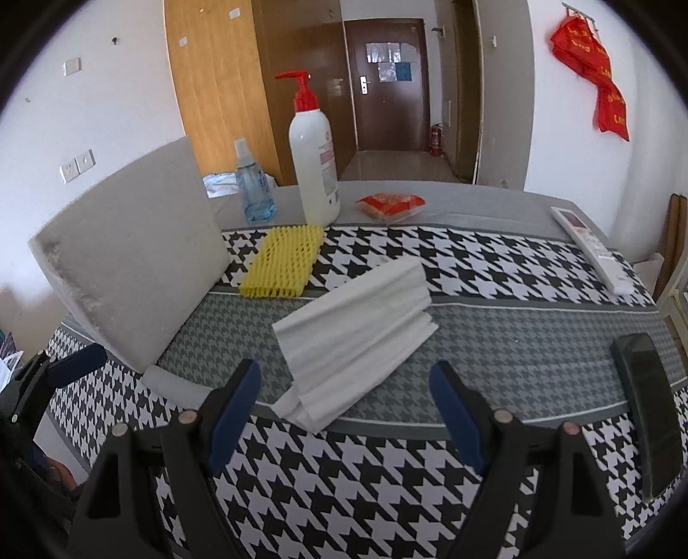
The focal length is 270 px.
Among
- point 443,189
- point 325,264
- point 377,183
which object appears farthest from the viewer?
point 377,183

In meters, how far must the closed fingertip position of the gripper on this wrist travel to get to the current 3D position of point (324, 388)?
0.040

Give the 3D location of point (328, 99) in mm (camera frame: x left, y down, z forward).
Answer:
(146, -1795, 1977)

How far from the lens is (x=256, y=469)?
13.1 centimetres

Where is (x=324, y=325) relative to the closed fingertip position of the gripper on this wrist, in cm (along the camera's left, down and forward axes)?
(1.4, -1.6, 3.6)

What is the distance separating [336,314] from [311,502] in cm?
11.9

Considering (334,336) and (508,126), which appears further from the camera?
(508,126)

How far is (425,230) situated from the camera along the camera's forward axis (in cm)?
30.0

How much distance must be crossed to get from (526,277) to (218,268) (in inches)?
13.13

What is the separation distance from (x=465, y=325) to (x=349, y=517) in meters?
0.163

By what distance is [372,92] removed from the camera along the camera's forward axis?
109.55 inches

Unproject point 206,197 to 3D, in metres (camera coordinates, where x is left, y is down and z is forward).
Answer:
(0.143, -0.098, 0.234)

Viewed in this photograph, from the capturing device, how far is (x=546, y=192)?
3.134 ft

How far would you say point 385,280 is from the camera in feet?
0.593

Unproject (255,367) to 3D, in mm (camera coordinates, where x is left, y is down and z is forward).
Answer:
(39, 33, 108)

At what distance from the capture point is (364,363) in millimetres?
170

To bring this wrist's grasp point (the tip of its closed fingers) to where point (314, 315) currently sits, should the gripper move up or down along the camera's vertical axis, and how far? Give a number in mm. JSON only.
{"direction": "up", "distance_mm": 22}

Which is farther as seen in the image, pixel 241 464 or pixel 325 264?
pixel 325 264

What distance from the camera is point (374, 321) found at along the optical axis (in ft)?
0.578

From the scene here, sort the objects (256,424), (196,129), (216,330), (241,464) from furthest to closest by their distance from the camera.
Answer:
(196,129) > (216,330) > (256,424) > (241,464)

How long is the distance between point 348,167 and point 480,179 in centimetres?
166.7

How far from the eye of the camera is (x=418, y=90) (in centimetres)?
264.1

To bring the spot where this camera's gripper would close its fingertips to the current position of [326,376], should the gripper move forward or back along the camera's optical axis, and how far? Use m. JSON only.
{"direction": "forward", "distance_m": 0.032}

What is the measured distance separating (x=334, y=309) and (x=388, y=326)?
40mm

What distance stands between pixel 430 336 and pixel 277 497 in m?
0.156

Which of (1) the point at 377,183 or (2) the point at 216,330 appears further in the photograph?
(1) the point at 377,183

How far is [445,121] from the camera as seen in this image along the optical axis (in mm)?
2566
